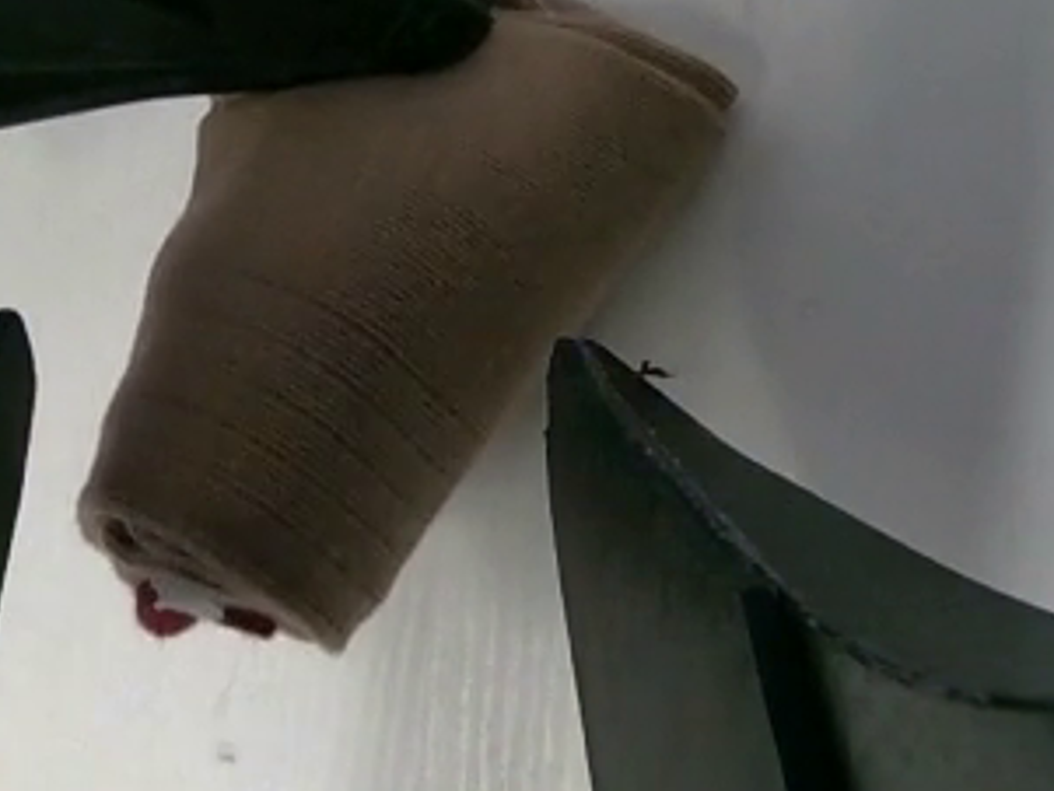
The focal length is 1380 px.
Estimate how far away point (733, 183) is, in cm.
18.3
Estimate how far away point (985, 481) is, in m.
0.165
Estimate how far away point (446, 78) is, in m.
0.175
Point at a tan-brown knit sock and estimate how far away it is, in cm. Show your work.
Position in the image: (383, 253)
Edge pixels: (197, 170), (507, 404)
Size in pixels = √((507 - 197)² + (404 - 170)²) = 388 px
Physical size ≈ 4.9 cm
Distance = focal length · physical size / size in pixels = 1380 · 4.9 / 388 = 17.4 cm
